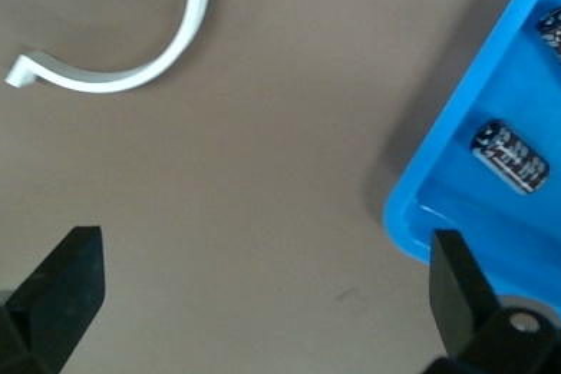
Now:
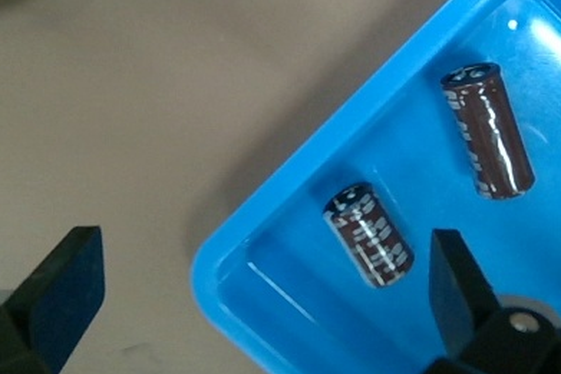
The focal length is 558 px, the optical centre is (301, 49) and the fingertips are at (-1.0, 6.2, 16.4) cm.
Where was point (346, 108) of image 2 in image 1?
[473, 69]
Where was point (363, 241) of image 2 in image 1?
[510, 162]
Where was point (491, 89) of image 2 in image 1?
out of view
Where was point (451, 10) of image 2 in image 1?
out of view
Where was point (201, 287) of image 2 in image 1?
[395, 231]
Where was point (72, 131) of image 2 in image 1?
[257, 143]
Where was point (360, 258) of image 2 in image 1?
[509, 176]
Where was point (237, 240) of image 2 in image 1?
[412, 189]
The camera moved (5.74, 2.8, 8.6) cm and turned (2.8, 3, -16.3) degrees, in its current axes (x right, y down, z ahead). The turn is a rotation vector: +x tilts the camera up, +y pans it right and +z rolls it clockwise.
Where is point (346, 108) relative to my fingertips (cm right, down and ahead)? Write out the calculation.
In image 1: (473, 69)
Lens distortion: small
Without the rotation = (473, 69) rotated by (-2.8, -3, 16.3) degrees = (426, 139)
Shift in x = 426 - 346 = 80 px
Pixels from centre = 426 - 301 = 125 px
Depth = (focal length * move right - pixels from centre * move ahead) / shift = (558 * 5.74 - 125 * 8.6) / 80 = (3202.92 - 1075) / 80 = 2127.92 / 80 = 26.6 cm
Right of the camera = (x - centre x) * depth / focal length = (346 - 301) * 26.6 / 558 = 2.1 cm
Down from the camera = (y - centre y) * depth / focal length = (108 - 49) * 26.6 / 558 = 2.8 cm
Offset = (right, down, depth) - fingertips = (2.1, 2.8, 26.6) - (-1.0, 6.2, 16.4) = (3.1, -3.4, 10.2) cm
If I closed now, would that point be between the fingertips? no
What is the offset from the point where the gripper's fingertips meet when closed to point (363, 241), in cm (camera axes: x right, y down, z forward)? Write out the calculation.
In image 1: (510, 162)
Lens distortion: small
Without the rotation = (510, 162) rotated by (-2.8, -3, 16.3) degrees = (437, 238)
Shift in x = 437 - 363 = 74 px
Pixels from centre = 437 - 301 = 136 px
Depth = (focal length * move right - pixels from centre * move ahead) / shift = (558 * 5.74 - 136 * 8.6) / 74 = (3202.92 - 1169.6) / 74 = 2033.32 / 74 = 27.5 cm
Right of the camera = (x - centre x) * depth / focal length = (363 - 301) * 27.5 / 558 = 3.1 cm
Down from the camera = (y - centre y) * depth / focal length = (241 - 49) * 27.5 / 558 = 9.5 cm
Offset = (right, down, depth) - fingertips = (3.1, 9.5, 27.5) - (-1.0, 6.2, 16.4) = (4.1, 3.3, 11.1) cm
If I closed now, would that point be between the fingertips? no
